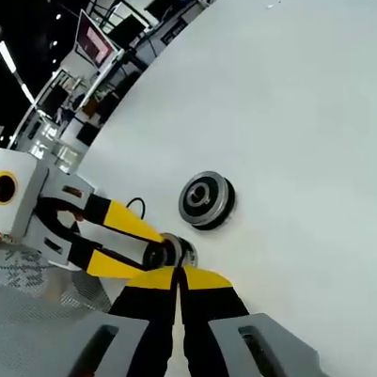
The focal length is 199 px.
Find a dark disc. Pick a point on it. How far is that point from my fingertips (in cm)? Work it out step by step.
Where the fingertips would meet: at (185, 260), depth ≈ 12.5 cm
Dark disc: at (206, 199), depth ≈ 13.5 cm
Forward = object depth - fingertip depth = 13.5 - 12.5 = 1.0 cm
Right of the fingertips ≈ 1.4 cm
Down from the fingertips ≈ -4.2 cm
Distance = √(forward² + right² + down²) = √(1.0² + 1.4² + (-4.2)²) = 4.5 cm
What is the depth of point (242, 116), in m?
0.184
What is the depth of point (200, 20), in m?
0.598
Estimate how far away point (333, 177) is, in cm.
9.8
